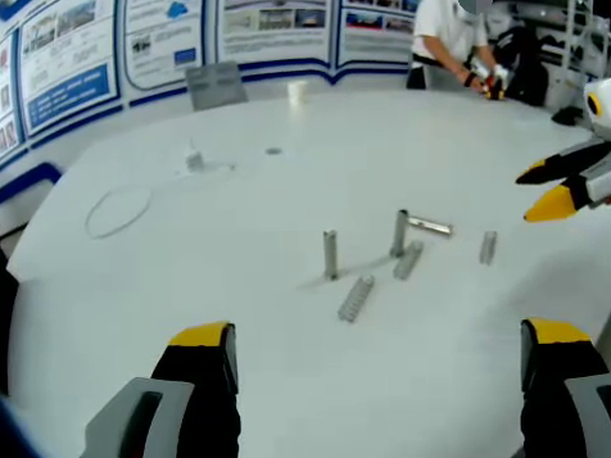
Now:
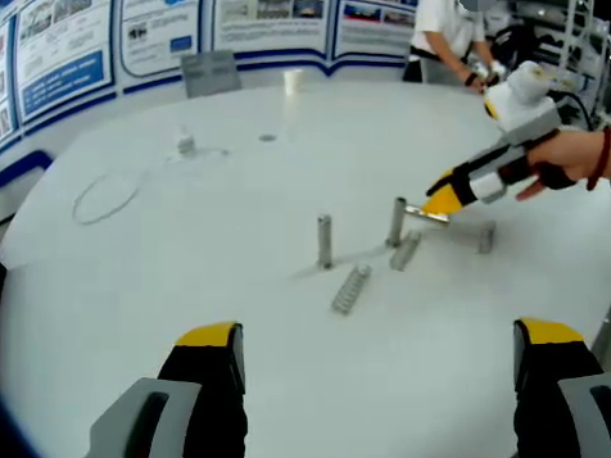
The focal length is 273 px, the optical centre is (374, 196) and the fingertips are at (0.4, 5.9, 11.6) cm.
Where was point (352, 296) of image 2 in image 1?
[357, 305]
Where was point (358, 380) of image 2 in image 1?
[363, 384]
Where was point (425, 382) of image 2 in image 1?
[428, 386]
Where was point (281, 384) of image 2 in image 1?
[285, 389]
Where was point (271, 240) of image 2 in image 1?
[278, 253]
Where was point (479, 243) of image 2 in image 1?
[480, 251]
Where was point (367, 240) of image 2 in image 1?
[372, 251]
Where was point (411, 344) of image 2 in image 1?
[414, 349]
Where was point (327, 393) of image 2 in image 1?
[333, 396]
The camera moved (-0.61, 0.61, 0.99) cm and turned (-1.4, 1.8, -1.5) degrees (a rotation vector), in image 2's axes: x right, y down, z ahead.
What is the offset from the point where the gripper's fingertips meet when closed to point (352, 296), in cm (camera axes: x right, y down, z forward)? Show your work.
Same point in image 1: (357, 305)
Lens distortion: small
Without the rotation = (357, 305) rotated by (1.4, -1.8, 1.5) degrees = (346, 297)
Parallax in x = 346 - 352 = -6 px, too small to triangulate
Depth by eye ≈ 23.0 cm
Right of the camera ≈ -1.9 cm
Down from the camera ≈ 8.9 cm
Offset = (right, down, depth) - fingertips = (-1.9, 8.9, 23.0) - (0.4, 5.9, 11.6) = (-2.3, 3.0, 11.4) cm
Between the fingers? no
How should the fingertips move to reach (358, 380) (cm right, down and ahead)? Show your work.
Same point in image 1: (363, 384)
Lens distortion: too large to triangulate
Depth by eye ≈ 16.6 cm
Right of the camera ≈ -1.1 cm
Down from the camera ≈ 13.4 cm
Offset = (right, down, depth) - fingertips = (-1.1, 13.4, 16.6) - (0.4, 5.9, 11.6) = (-1.5, 7.5, 5.0) cm
Between the fingers? no
